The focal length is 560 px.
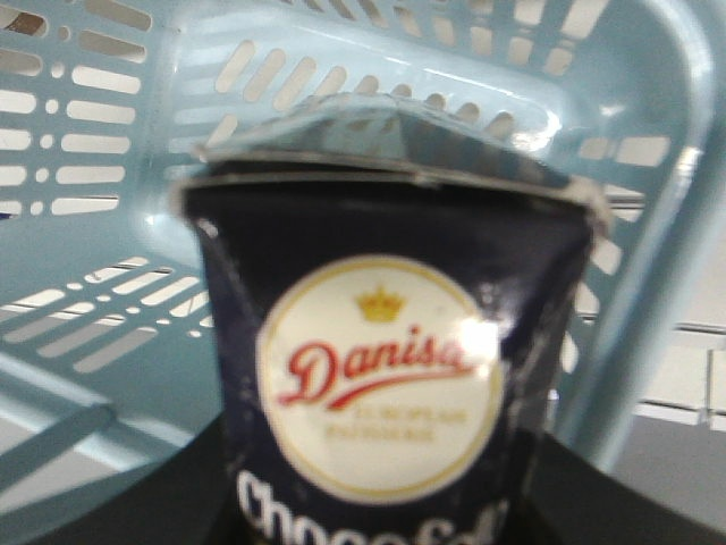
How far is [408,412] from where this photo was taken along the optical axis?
69mm

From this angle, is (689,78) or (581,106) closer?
(689,78)

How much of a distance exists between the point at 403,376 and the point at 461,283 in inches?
0.53

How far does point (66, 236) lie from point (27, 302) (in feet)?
0.15

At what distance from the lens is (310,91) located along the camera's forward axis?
1.039ft

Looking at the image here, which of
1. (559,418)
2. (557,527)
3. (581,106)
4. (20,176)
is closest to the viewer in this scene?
(557,527)

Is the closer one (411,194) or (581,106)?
(411,194)

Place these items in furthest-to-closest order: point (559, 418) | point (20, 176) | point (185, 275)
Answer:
point (185, 275) → point (20, 176) → point (559, 418)

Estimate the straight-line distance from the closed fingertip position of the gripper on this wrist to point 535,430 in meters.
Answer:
0.05

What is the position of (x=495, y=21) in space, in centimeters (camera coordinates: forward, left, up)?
(21.9, -5.1, 9.0)

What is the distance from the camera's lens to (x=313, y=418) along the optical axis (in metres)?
0.07

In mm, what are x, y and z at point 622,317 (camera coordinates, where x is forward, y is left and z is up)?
(158, -73, -18)

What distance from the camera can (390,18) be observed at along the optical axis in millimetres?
265

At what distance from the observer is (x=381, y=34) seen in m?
0.29

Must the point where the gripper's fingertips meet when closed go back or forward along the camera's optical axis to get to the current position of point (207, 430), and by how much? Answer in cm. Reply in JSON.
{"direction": "back", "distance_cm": 3.4}

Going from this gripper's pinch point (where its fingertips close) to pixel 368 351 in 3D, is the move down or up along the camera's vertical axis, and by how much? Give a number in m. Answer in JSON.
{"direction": "up", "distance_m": 0.018}

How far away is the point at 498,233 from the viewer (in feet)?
0.21

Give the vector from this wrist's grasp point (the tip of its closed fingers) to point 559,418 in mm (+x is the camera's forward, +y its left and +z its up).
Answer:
(34, -54, -15)

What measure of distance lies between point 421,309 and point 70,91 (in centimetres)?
28.5

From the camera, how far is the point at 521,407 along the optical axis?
75 mm

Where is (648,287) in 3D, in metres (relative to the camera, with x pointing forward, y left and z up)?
(0.153, -0.077, -0.009)

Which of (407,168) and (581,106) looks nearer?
(407,168)

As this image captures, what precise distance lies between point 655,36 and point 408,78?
15.8cm

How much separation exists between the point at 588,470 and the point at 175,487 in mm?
53

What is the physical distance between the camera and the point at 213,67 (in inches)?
12.84

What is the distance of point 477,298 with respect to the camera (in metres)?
0.07
